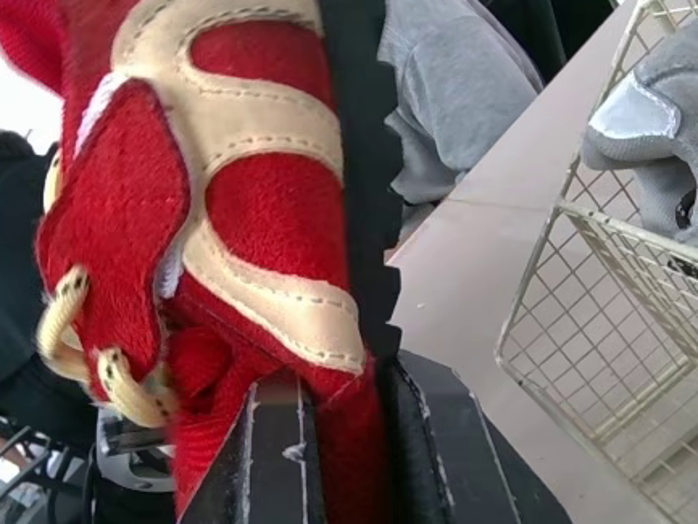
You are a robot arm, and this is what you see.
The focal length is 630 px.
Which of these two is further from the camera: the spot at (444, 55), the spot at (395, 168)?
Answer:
the spot at (444, 55)
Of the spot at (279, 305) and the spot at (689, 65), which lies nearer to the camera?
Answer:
the spot at (279, 305)
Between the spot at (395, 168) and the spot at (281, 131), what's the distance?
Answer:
0.023 m
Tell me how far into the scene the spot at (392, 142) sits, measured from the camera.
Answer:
0.104 m
